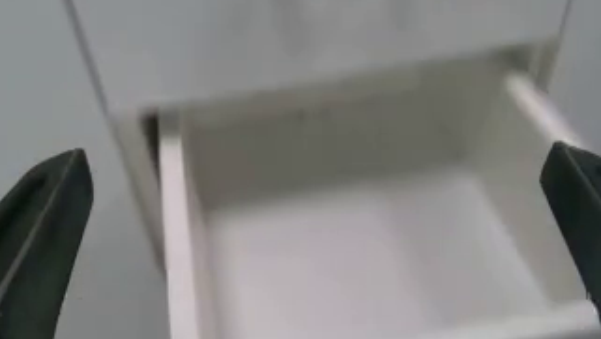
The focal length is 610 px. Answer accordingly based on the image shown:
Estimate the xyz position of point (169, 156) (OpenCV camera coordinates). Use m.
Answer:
(-0.114, -0.011, 0.519)

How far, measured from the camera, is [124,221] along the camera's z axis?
0.57 m

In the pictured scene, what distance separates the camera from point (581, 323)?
331 millimetres

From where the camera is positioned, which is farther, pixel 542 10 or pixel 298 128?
pixel 298 128

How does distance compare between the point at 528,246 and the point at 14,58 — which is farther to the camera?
the point at 528,246

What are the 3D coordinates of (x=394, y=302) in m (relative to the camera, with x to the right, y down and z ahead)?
(0.084, 0.123, 0.566)

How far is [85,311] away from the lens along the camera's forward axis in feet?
2.13

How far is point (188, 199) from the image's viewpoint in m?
0.51

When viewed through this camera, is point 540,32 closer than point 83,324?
Yes

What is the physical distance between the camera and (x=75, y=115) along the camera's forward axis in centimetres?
48.7

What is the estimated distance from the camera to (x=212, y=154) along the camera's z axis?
71.9cm

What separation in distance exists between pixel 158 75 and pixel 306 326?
0.25 m

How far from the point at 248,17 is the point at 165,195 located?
15.3cm

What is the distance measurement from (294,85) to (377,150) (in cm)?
22.6

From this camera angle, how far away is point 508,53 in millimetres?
581

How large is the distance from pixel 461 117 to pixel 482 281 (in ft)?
0.61

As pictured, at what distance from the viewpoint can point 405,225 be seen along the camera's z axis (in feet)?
2.08
